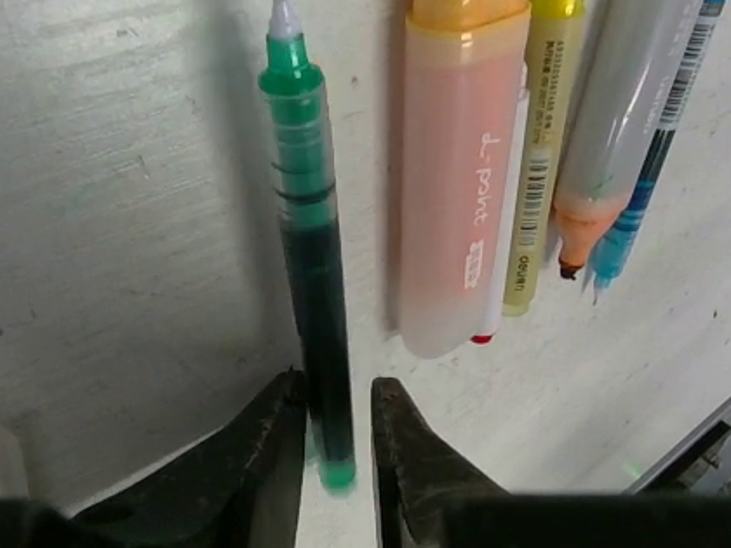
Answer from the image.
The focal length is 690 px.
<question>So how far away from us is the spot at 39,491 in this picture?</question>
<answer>Approximately 120 millimetres</answer>
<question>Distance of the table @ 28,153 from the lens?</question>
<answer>Approximately 90 millimetres</answer>
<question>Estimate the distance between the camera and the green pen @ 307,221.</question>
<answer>Approximately 111 millimetres</answer>
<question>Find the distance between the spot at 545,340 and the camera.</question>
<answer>Approximately 231 millimetres</answer>
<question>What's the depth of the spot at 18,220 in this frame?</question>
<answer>Approximately 93 millimetres</answer>
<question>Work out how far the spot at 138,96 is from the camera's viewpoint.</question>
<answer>Approximately 96 millimetres</answer>
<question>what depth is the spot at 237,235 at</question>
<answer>Approximately 120 millimetres</answer>
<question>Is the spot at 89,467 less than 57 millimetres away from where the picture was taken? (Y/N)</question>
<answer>N</answer>
